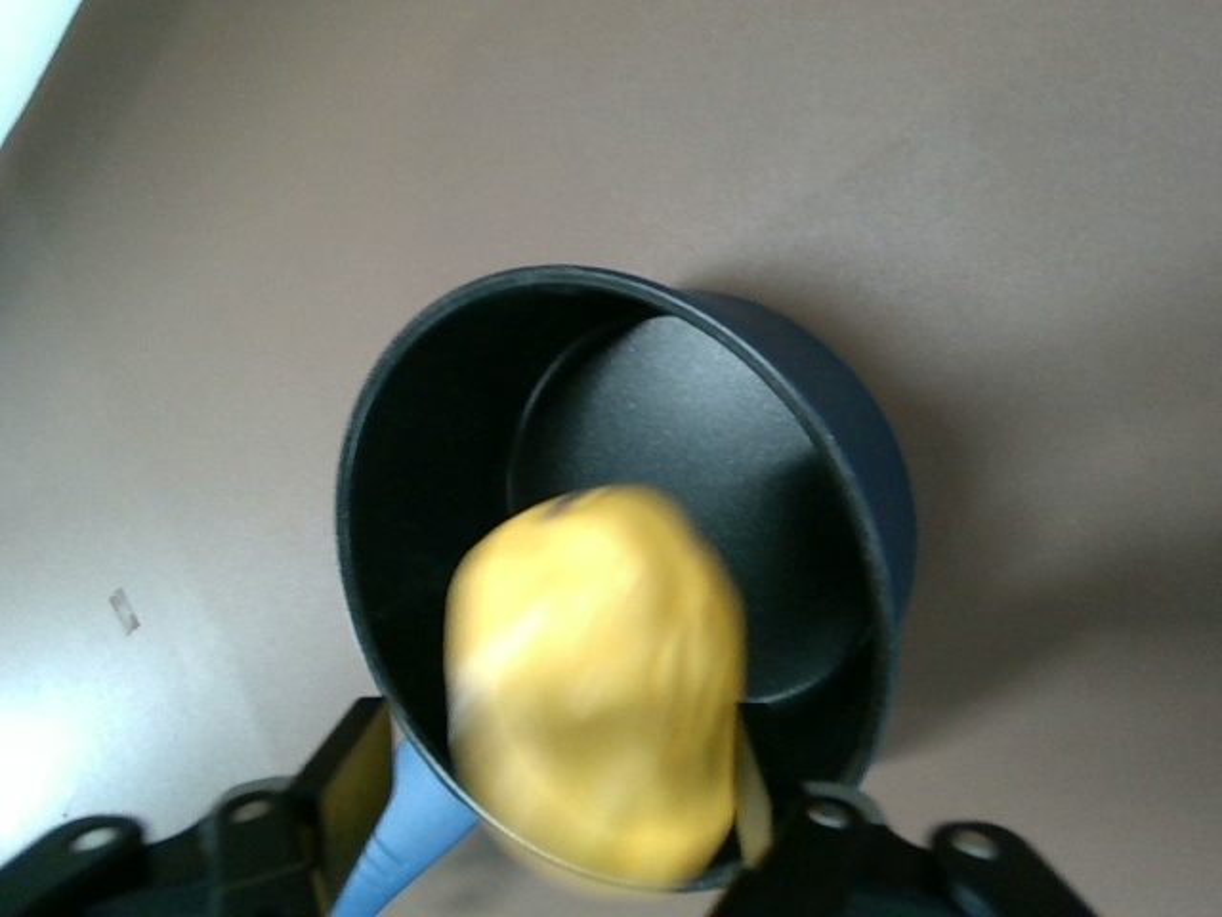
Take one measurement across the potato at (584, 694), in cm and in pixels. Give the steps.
True size ≈ 6.5 cm
Edge pixels: (448, 712), (745, 674)
Apparent size = √((745 - 448)² + (712 - 674)²) = 299 px
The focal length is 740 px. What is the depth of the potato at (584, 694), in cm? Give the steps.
Depth = focal length · true size / apparent size = 740 · 6.5 / 299 = 16.1 cm
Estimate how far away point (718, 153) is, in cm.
24.3
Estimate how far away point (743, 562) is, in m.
0.25
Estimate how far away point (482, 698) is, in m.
0.15
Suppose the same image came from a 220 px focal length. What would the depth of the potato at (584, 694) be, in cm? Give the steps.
Depth = focal length · true size / apparent size = 220 · 6.5 / 299 = 4.8 cm
